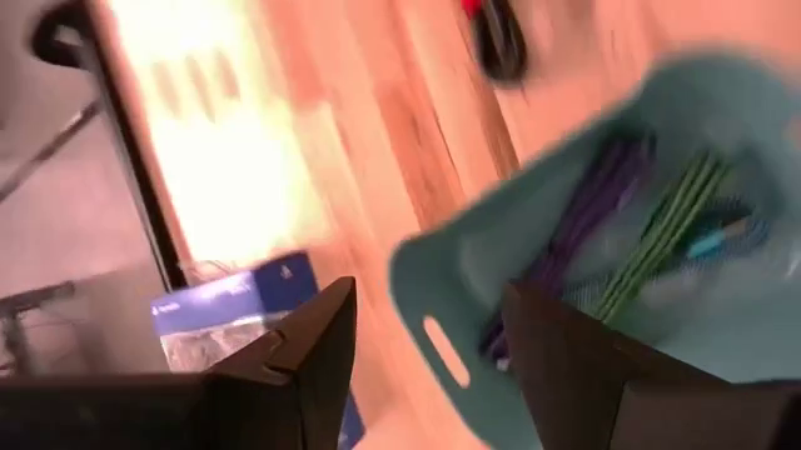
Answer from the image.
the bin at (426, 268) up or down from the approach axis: down
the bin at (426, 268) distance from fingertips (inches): 7.4
